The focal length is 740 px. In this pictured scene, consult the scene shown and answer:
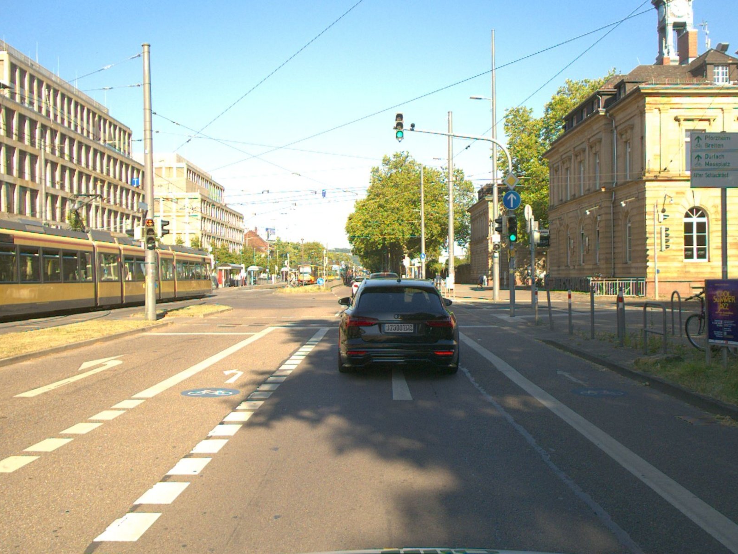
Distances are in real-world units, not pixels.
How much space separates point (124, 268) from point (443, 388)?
29915mm

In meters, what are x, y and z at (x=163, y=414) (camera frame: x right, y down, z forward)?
(-2.24, 1.42, 8.21)

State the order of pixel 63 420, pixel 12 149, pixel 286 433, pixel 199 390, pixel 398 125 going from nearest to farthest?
pixel 286 433 → pixel 63 420 → pixel 199 390 → pixel 398 125 → pixel 12 149

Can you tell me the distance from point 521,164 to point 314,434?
74436 millimetres

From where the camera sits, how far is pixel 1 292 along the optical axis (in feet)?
80.8

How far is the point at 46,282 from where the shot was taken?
27922 millimetres

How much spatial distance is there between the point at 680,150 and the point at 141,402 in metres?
35.7

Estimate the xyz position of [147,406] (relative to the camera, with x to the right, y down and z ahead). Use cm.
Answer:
(-256, 142, 873)

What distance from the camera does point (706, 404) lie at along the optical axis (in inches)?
338

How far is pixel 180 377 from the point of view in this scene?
11.0 meters

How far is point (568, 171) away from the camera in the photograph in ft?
172

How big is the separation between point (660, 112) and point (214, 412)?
3564cm

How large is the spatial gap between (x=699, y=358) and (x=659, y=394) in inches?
105

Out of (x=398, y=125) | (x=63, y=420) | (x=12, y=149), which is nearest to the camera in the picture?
(x=63, y=420)

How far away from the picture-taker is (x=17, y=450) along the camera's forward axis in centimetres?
649

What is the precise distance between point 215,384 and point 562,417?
4.84 m

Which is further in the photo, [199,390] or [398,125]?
[398,125]

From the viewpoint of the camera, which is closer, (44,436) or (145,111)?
(44,436)

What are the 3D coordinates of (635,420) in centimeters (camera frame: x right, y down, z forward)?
(284, 146, 783)

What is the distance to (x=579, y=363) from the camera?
12514mm

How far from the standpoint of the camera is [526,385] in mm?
10313

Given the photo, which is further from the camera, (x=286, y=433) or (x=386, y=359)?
(x=386, y=359)

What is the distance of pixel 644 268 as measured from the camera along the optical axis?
38.5 metres
